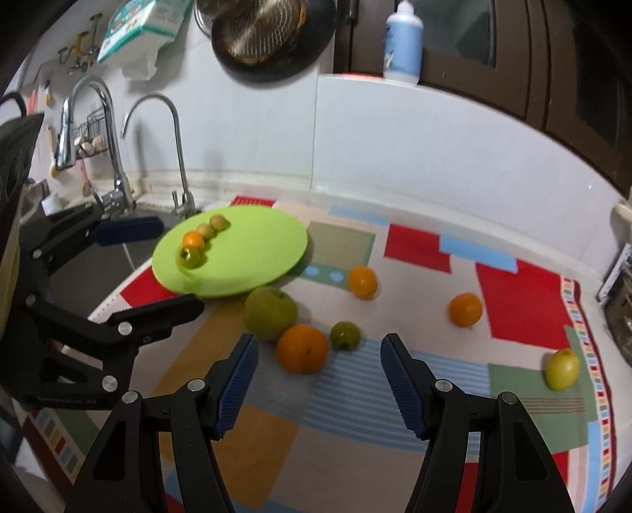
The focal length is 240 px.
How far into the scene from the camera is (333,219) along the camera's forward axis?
0.396 meters

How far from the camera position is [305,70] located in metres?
0.289

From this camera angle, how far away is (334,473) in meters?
0.129

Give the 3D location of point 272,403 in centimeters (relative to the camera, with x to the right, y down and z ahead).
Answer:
(-3.7, 10.5, 17.2)

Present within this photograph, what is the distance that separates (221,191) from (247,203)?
0.307ft

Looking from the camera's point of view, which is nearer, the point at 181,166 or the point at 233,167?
the point at 181,166

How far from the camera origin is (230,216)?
1.255 ft

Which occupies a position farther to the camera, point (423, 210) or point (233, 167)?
point (233, 167)

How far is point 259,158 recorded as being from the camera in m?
0.415

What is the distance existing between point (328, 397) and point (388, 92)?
0.395m

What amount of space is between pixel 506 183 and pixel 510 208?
0.154 feet

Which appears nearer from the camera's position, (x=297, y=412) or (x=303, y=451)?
(x=303, y=451)

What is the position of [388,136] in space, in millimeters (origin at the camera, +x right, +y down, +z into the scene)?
(107, -210, 325)

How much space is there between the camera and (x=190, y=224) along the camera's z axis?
352mm

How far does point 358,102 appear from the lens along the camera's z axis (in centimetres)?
30.4

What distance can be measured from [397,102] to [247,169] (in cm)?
30.3

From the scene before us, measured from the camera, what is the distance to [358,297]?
0.273 meters

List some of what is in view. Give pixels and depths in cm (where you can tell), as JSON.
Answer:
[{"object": "lime-green plate", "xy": [253, 253], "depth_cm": 31.9}, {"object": "yellow-green fruit", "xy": [562, 369]}, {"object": "green apple", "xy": [271, 314], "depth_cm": 19.6}, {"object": "soap bottle", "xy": [403, 42]}, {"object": "small green fruit", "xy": [345, 336], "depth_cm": 20.5}]
